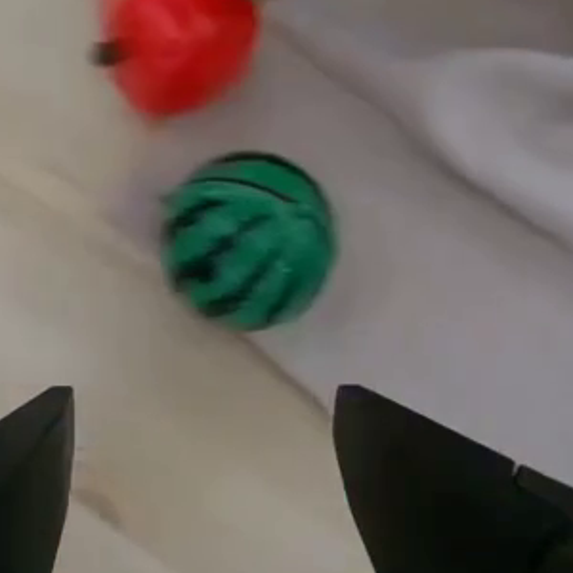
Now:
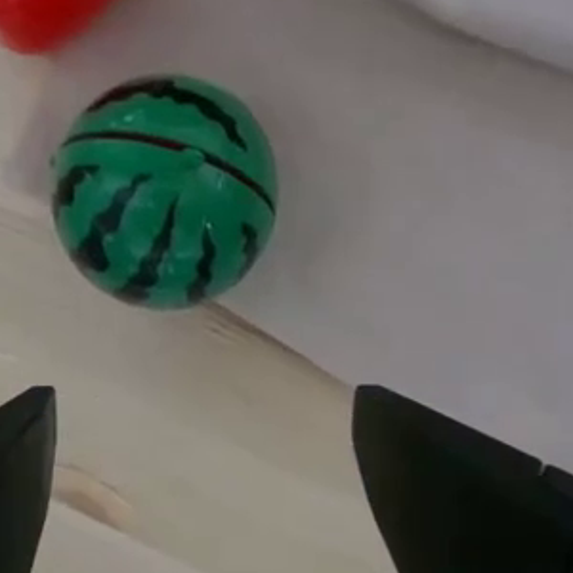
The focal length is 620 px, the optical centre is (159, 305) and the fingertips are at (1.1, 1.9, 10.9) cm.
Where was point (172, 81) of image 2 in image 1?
[277, 157]
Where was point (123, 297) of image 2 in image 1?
[204, 310]
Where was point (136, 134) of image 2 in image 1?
[260, 185]
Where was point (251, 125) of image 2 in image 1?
[331, 203]
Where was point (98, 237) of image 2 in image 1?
[214, 254]
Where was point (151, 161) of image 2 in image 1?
[271, 206]
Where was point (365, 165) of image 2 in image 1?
[388, 259]
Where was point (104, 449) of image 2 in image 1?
[113, 453]
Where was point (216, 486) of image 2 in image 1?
[216, 499]
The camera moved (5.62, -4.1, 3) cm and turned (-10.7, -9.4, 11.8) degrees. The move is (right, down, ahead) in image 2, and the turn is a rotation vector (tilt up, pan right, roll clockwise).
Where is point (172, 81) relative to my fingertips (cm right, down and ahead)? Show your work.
In image 1: (277, 157)
Lens distortion: small
Corrected for the turn = (277, 157) rotated by (10.7, 9.4, -11.8) degrees = (349, -17)
Shift in x = 349 - 172 = 177 px
Pixels from centre = 349 - 159 = 190 px
Depth = (focal length * move right - pixels from centre * move ahead) / shift = (620 * 5.62 - 190 * 3) / 177 = (3484.4 - 570) / 177 = 2914.4 / 177 = 16.5 cm
Right of the camera = (x - centre x) * depth / focal length = (172 - 159) * 16.5 / 620 = 0.3 cm
Down from the camera = (y - centre y) * depth / focal length = (81 - 305) * 16.5 / 620 = -6.0 cm
From the fingertips = (right, down, depth) - fingertips = (0.3, -6.0, 16.5) - (1.1, 1.9, 10.9) = (-0.8, -7.9, 5.6) cm
Between the fingers? no
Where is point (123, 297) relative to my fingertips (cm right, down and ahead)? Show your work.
In image 1: (204, 310)
Lens distortion: small
Corrected for the turn = (204, 310) rotated by (10.7, 9.4, -11.8) degrees = (298, 172)
Shift in x = 298 - 123 = 175 px
Pixels from centre = 298 - 159 = 139 px
Depth = (focal length * move right - pixels from centre * move ahead) / shift = (620 * 5.62 - 139 * 3) / 175 = (3484.4 - 417) / 175 = 3067.4 / 175 = 17.5 cm
Right of the camera = (x - centre x) * depth / focal length = (123 - 159) * 17.5 / 620 = -1.0 cm
Down from the camera = (y - centre y) * depth / focal length = (297 - 305) * 17.5 / 620 = -0.2 cm
From the fingertips = (right, down, depth) - fingertips = (-1.0, -0.2, 17.5) - (1.1, 1.9, 10.9) = (-2.1, -2.1, 6.6) cm
Between the fingers? no
